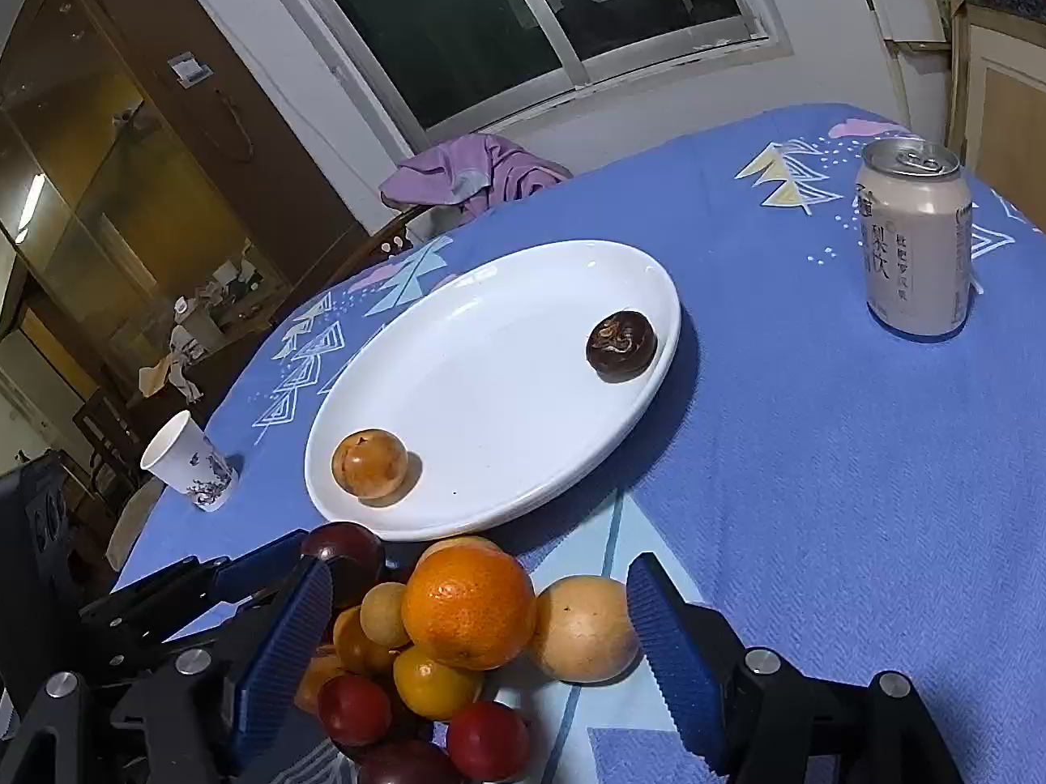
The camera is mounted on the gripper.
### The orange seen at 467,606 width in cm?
4.5 cm.

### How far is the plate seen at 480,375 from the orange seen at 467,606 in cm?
21.1 cm.

